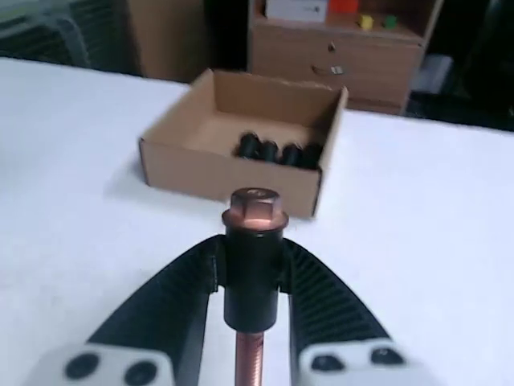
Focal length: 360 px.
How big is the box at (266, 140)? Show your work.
Actual size ≈ 15.0 cm
Edges: (159, 119), (331, 154)
Apparent size = √((331 - 159)² + (154 - 119)²) = 176 px
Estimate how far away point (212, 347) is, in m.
0.21
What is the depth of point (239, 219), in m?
0.12
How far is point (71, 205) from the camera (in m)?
0.30
